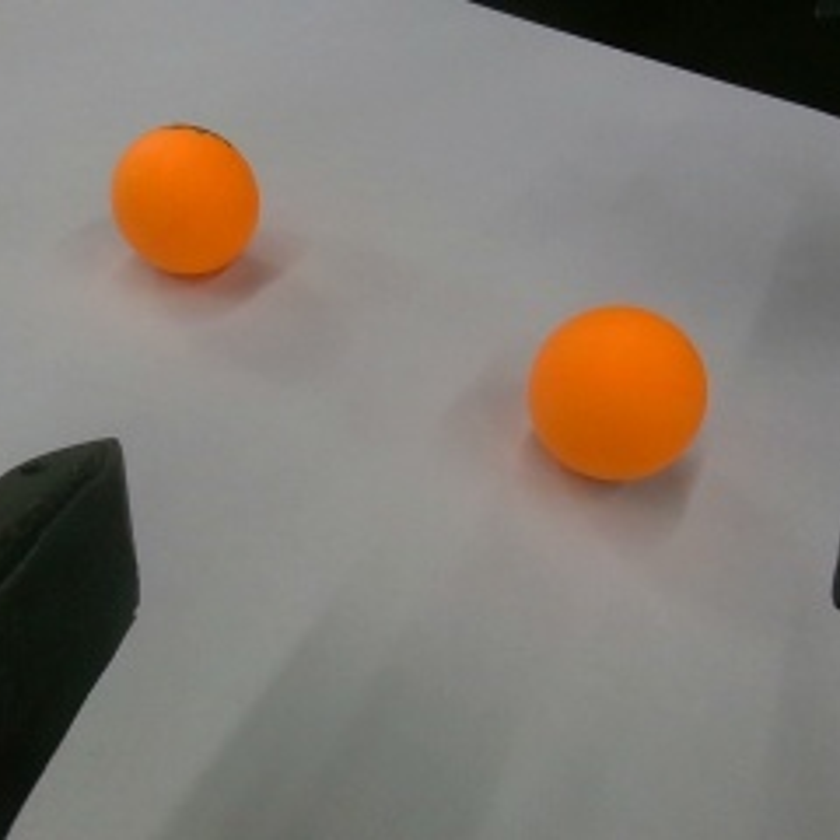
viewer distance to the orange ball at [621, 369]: 16 cm
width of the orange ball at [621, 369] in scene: 4 cm
